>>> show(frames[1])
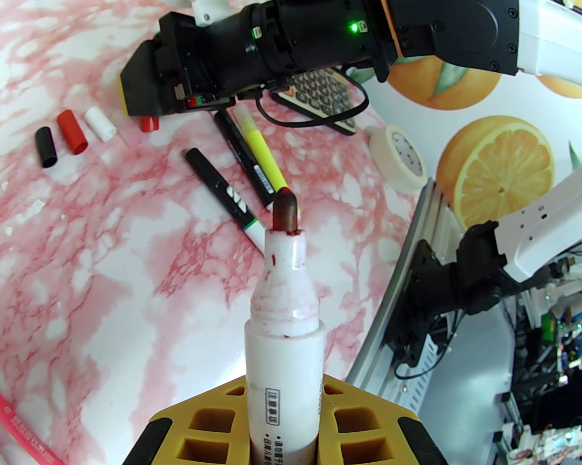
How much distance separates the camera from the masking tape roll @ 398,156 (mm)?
Seen from the camera, the masking tape roll @ 398,156 lies at a depth of 422mm.
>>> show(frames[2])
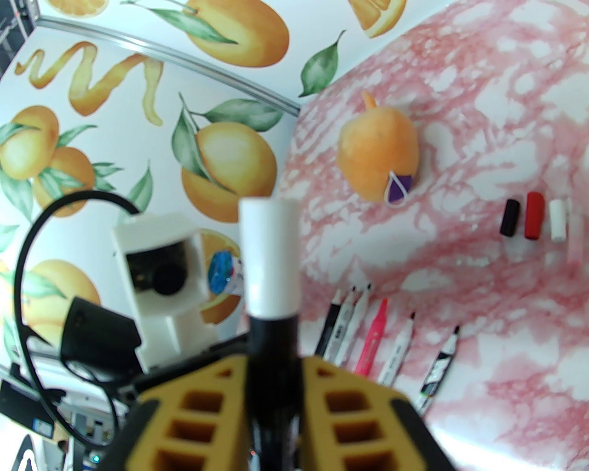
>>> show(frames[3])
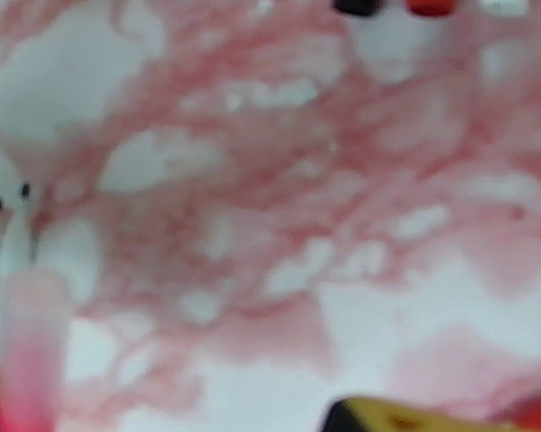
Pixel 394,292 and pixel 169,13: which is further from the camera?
Depth comparison of pixel 394,292 and pixel 169,13: the farther is pixel 169,13.
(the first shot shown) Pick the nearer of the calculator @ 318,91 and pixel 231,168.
Of the two, the calculator @ 318,91 and pixel 231,168, the one nearest the camera is pixel 231,168.
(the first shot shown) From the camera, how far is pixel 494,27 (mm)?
The camera sees pixel 494,27 at a depth of 87mm.
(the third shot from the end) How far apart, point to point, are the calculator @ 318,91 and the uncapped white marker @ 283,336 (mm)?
Taking depth into account, the calculator @ 318,91 and the uncapped white marker @ 283,336 are 411mm apart.
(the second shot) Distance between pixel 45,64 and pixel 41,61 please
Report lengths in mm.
Going straight from pixel 45,64 to pixel 41,61 covers 22mm.
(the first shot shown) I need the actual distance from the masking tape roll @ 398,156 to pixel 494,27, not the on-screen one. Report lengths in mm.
The segment joining the masking tape roll @ 398,156 and pixel 494,27 has a length of 342mm.
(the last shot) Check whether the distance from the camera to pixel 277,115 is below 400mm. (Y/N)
Y.
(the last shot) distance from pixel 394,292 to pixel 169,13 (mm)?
The estimated distance from pixel 169,13 to pixel 394,292 is 146mm.
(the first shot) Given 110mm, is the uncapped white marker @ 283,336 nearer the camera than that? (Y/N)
Y.
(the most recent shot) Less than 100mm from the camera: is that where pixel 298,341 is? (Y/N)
N.
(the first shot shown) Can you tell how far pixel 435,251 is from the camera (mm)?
Seen from the camera, pixel 435,251 lies at a depth of 470mm.
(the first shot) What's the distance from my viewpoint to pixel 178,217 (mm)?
From where the picture was taken, pixel 178,217 is about 228mm away.
